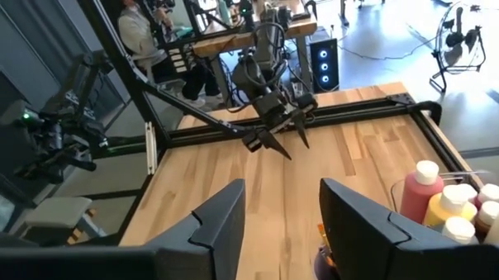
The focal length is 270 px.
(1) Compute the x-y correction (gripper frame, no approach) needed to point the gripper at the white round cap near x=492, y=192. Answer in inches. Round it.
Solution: Right: 13 inches, down: 6 inches.
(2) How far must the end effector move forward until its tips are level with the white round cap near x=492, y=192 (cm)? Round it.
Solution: 24 centimetres.
